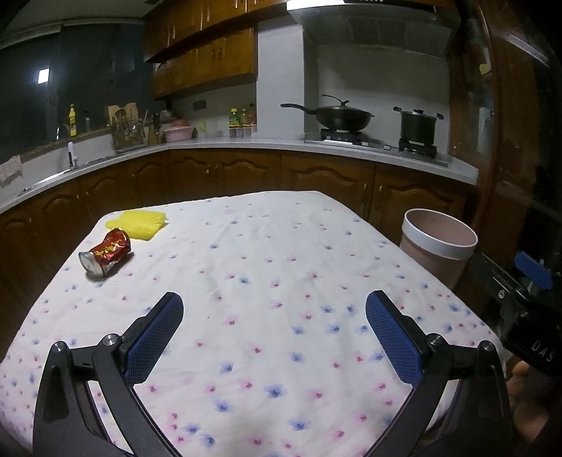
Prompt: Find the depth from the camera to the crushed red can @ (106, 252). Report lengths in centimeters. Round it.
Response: 28 cm

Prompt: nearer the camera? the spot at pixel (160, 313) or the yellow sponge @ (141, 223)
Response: the spot at pixel (160, 313)

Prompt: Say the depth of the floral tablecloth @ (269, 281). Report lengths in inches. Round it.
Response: 12 in

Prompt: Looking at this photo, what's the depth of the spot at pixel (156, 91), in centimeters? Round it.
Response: 156 cm

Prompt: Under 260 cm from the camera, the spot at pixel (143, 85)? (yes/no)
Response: yes

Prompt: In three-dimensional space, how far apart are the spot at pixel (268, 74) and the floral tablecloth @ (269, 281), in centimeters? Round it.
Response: 135 cm

